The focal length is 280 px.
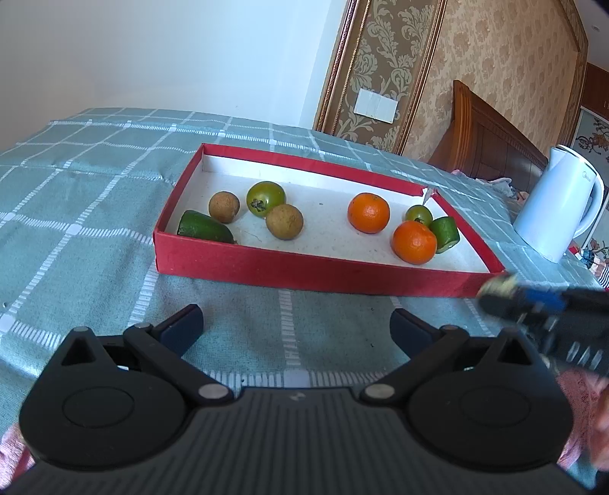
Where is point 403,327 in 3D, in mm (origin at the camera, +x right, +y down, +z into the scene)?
(48, 39, 117)

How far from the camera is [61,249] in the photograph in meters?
0.158

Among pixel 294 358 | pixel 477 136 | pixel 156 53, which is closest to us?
pixel 294 358

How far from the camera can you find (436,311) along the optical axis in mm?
207

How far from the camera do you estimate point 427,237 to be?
243 millimetres

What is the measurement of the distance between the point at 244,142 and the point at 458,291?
0.378 metres

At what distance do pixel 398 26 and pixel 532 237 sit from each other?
2.505ft

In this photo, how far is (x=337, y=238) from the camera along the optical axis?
0.852 ft

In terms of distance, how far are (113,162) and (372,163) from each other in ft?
1.477

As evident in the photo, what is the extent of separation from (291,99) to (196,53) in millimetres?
336

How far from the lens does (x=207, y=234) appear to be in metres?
0.175

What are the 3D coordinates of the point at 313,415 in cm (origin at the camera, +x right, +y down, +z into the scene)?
(0.4, 3.8, 5.3)

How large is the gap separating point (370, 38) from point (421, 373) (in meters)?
0.943

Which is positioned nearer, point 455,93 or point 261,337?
point 261,337

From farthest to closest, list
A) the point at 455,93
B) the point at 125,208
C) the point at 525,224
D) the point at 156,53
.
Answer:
the point at 455,93
the point at 156,53
the point at 525,224
the point at 125,208

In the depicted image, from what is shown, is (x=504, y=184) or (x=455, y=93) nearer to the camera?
(x=455, y=93)

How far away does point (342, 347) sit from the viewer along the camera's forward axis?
0.161 m

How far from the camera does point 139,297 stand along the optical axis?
0.494ft

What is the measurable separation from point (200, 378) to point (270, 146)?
437 millimetres

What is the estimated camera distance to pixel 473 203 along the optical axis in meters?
0.525

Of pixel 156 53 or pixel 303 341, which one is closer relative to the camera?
pixel 303 341

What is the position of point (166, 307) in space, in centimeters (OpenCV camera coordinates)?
(-7.7, 3.9, 15.2)

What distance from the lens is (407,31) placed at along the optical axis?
2.345ft
